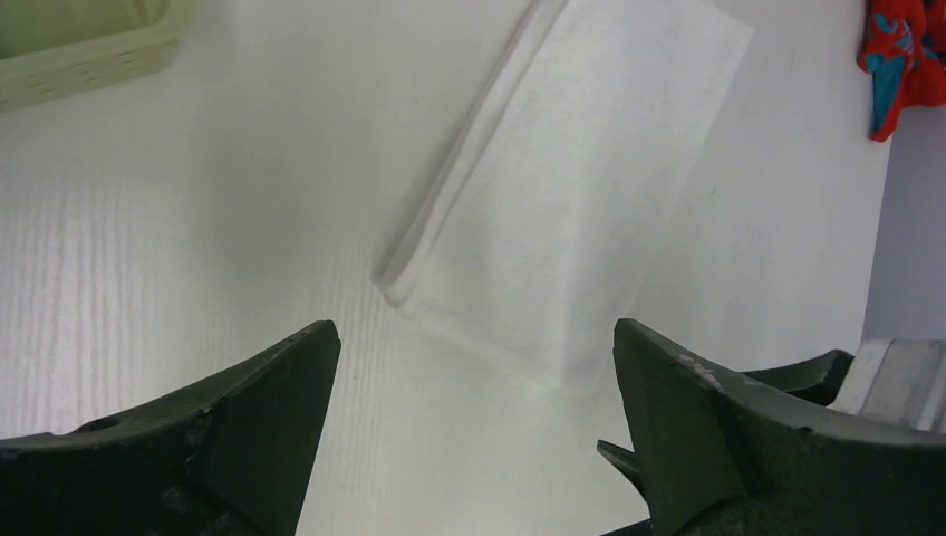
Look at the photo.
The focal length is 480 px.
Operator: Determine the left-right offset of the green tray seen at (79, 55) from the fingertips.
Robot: left: 12.7 centimeters
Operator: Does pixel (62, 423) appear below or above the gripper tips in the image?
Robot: below
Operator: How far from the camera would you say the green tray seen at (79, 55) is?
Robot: 15.4 centimeters
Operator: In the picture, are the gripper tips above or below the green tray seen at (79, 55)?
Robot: below
